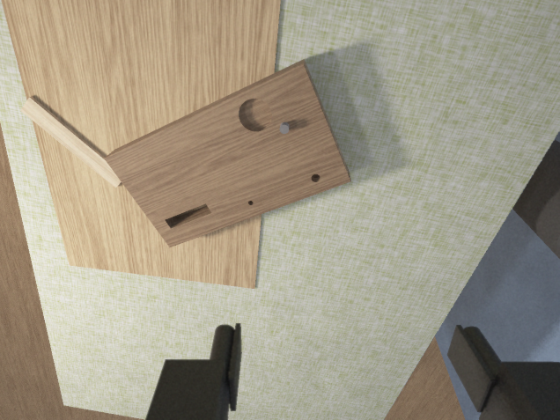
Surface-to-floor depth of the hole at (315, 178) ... 9 mm
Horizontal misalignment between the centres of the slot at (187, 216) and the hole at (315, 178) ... 132 mm
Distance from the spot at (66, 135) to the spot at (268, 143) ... 196 mm
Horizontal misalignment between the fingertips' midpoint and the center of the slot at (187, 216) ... 154 mm
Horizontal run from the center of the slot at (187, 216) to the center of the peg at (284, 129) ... 134 mm
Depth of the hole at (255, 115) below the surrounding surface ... 5 mm
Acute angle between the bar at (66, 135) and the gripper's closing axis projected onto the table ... 46°
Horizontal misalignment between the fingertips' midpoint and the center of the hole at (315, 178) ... 36 mm
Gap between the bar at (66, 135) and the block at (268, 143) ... 6 mm
